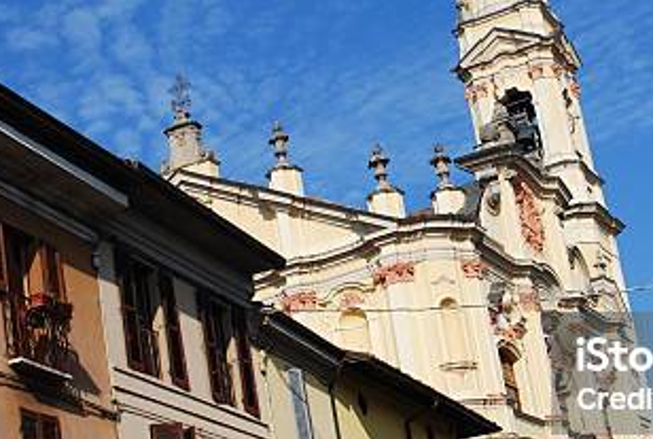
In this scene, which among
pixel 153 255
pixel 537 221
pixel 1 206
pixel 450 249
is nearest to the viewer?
pixel 1 206

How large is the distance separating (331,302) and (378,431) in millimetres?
16725

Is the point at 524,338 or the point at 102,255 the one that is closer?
the point at 102,255

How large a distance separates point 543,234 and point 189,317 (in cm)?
3308

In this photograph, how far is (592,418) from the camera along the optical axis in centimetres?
5281

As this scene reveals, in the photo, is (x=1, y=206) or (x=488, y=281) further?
(x=488, y=281)

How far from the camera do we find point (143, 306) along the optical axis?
2074 centimetres

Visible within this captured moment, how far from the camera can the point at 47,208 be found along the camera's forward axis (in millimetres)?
18561

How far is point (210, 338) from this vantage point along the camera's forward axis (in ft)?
74.6

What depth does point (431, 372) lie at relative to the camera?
44.3 metres

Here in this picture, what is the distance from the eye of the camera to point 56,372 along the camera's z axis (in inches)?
679

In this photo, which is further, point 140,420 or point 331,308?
point 331,308

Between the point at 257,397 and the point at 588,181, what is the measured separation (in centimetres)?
3828

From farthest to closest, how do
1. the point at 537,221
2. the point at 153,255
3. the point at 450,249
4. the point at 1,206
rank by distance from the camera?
1. the point at 537,221
2. the point at 450,249
3. the point at 153,255
4. the point at 1,206

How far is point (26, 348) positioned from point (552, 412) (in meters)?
33.8

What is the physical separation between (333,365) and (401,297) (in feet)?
58.1

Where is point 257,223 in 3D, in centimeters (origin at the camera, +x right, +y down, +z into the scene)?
(-218, 14, 4663)

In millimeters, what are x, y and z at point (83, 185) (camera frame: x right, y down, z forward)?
(-3079, -431, 18799)

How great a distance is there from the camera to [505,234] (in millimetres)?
50393

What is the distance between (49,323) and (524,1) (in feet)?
147

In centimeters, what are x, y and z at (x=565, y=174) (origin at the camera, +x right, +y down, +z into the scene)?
(978, -183, 5920)

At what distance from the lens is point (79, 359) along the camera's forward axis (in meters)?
18.4

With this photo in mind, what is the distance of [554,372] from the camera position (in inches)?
1992
